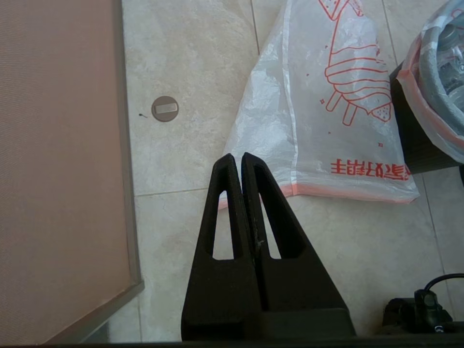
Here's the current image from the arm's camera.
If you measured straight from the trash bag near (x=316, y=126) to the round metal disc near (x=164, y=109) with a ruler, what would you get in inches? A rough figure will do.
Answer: Straight-line distance, the trash bag near (x=316, y=126) to the round metal disc near (x=164, y=109): 13 inches.
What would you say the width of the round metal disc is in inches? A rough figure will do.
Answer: In reality, the round metal disc is 2 inches wide.
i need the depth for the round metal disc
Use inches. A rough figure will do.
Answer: The range from the camera to the round metal disc is 27 inches.
